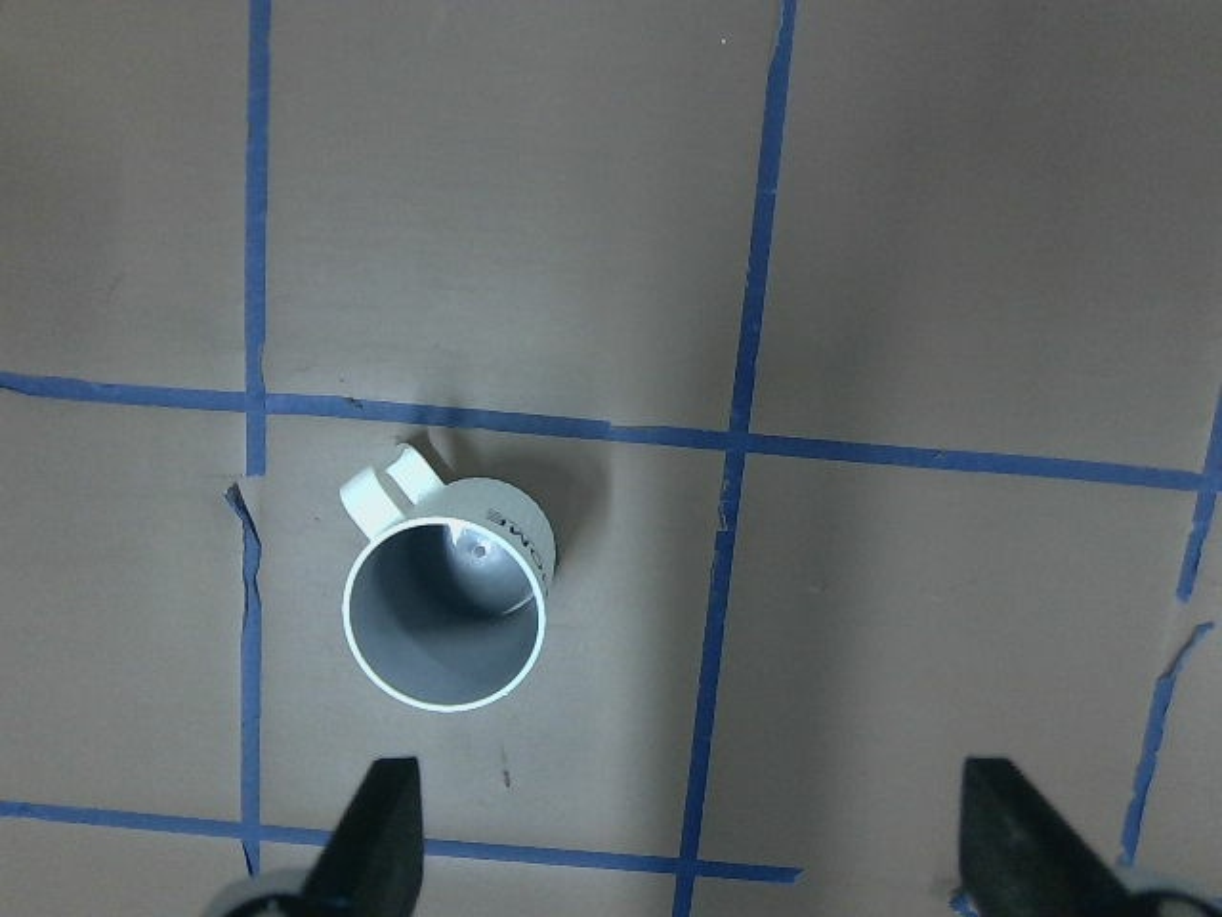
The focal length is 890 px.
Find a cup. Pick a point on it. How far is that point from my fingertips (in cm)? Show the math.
Where the fingertips would meet: at (684, 779), depth ≈ 16.0 cm
Cup: at (447, 583), depth ≈ 45.5 cm
Forward = object depth - fingertip depth = 45.5 - 16.0 = 29.5 cm
Right of the fingertips ≈ -9.9 cm
Down from the fingertips ≈ 0.5 cm
Straight-line distance = √(forward² + right² + down²) = √(29.5² + (-9.9)² + 0.5²) = 31.1 cm
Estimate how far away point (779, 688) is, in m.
0.468
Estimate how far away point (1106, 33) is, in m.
0.407
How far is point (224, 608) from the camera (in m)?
0.461
